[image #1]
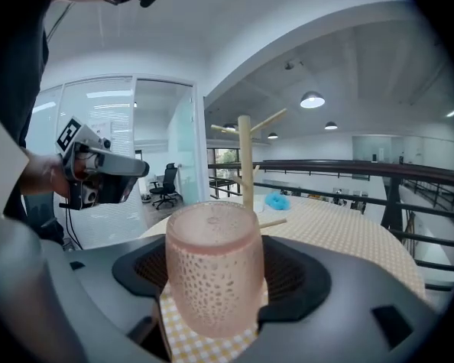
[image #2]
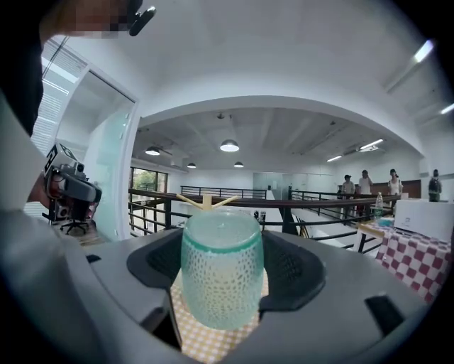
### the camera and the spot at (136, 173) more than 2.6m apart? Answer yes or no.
Yes

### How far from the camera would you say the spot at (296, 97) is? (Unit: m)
About 0.93m

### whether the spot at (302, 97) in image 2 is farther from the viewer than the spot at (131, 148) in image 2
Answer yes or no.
No

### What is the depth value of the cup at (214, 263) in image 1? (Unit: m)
About 0.06m

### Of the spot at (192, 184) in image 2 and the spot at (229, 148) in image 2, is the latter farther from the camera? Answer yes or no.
No

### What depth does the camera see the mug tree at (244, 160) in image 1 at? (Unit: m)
About 0.20m

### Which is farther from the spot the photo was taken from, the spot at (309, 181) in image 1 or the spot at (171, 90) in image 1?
The spot at (309, 181) in image 1

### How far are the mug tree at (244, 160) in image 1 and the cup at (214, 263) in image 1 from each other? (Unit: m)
About 0.17m

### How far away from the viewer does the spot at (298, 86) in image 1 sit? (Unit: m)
About 2.95m

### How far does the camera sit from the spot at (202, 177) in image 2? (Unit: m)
About 7.37m

